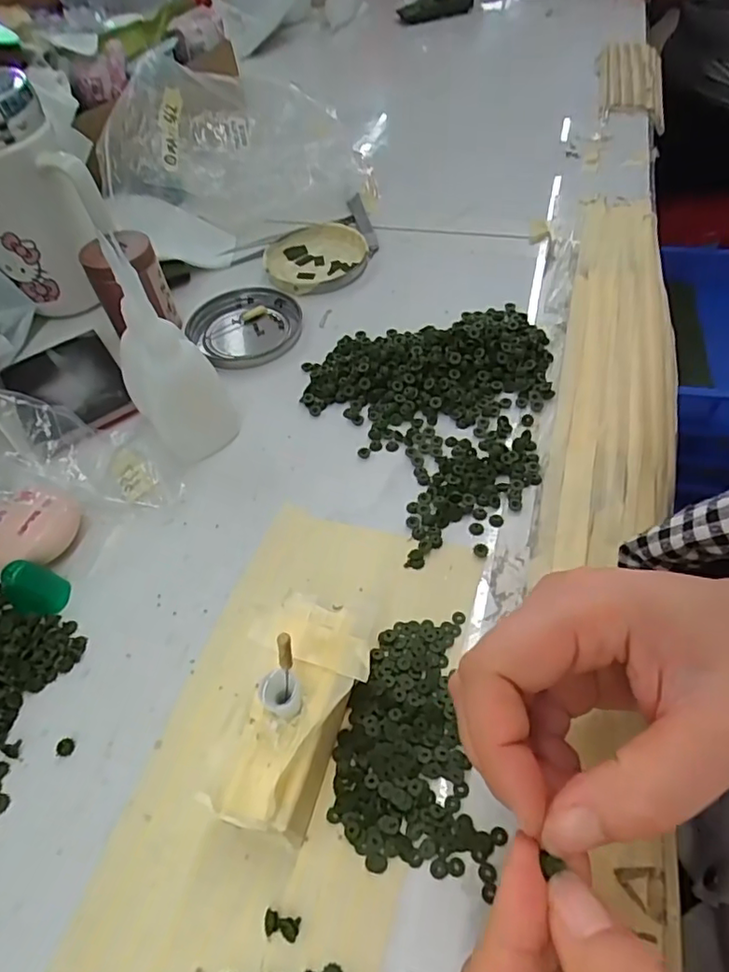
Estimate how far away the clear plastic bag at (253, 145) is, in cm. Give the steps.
Opposite edges: (112, 114), (375, 194)
Physical span ≈ 23.3 cm
Span in pixels = √((375 − 112)² + (194 − 114)²) = 275 px
Focal length ≈ 580 px
Distance = focal length × physical span ÷ span in pixels = 580 × 23.3 ÷ 275 = 49.1 cm
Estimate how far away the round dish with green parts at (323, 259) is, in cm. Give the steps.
Opposite edges: (264, 269), (369, 248)
Physical span ≈ 8.2 cm
Span in pixels = √((369 − 264)² + (269 − 248)²) = 107 px
Distance = focal length × physical span ÷ span in pixels = 580 × 8.2 ÷ 107 = 44.4 cm
